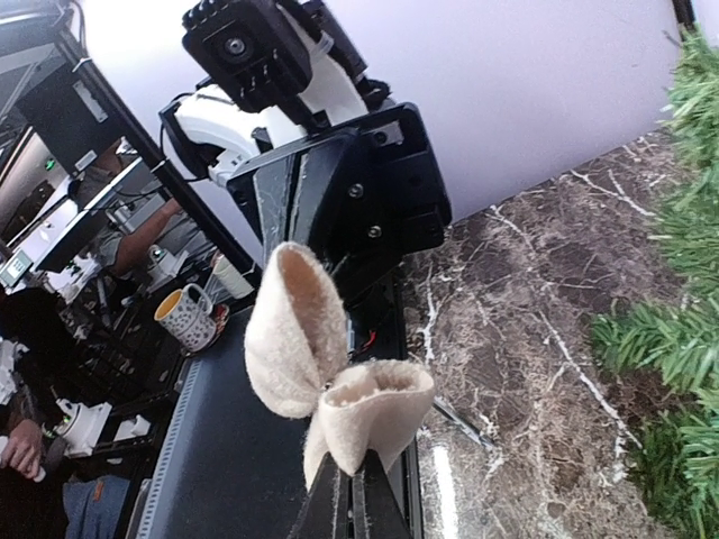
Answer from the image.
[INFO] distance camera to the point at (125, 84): 552 mm.
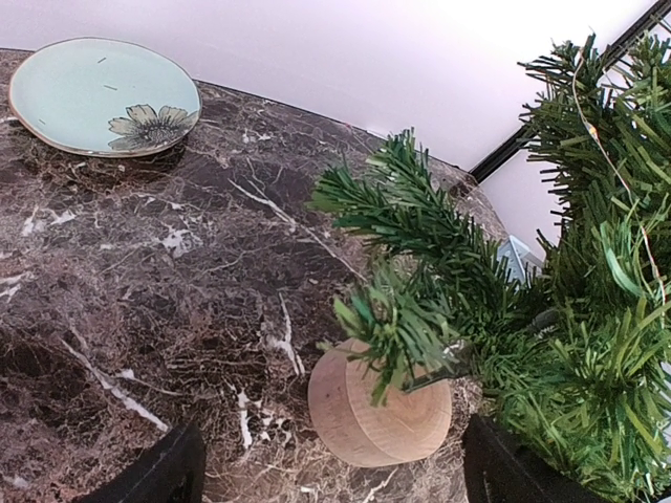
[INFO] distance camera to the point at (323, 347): 291 mm.
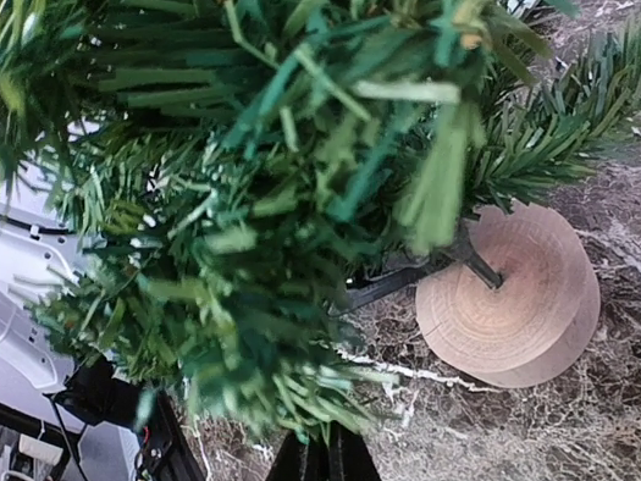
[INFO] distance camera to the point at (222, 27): 58 mm.
